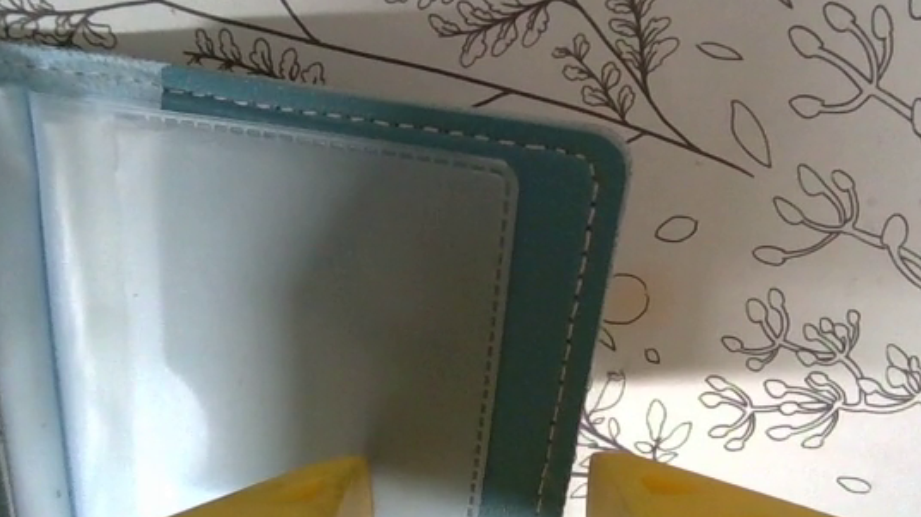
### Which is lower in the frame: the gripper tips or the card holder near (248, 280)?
The gripper tips are lower in the frame.

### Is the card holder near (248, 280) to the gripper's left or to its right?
Left for the card holder near (248, 280).

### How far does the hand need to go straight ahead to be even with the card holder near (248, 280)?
About 1.3 cm.

